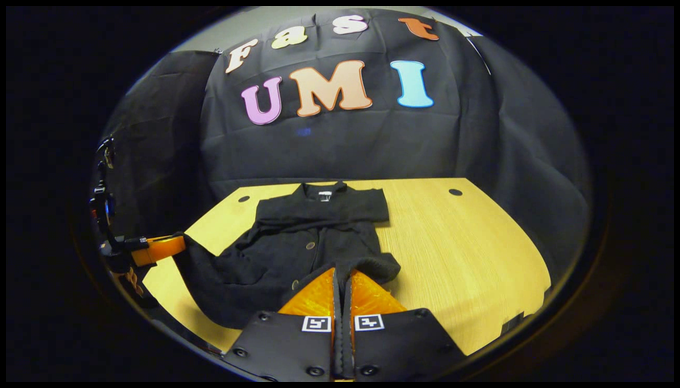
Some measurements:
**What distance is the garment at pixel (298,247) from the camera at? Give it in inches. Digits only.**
13.6

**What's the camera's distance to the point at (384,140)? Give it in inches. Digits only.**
26.9

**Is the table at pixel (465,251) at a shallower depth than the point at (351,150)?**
Yes.

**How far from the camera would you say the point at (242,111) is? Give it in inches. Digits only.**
27.9

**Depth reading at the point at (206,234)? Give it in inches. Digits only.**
16.5

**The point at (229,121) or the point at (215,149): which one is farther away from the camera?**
point at (215,149)

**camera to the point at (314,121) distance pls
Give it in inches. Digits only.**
27.3

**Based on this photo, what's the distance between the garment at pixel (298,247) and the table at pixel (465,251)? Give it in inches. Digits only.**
13.9

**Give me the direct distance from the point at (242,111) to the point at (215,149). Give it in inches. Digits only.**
14.1

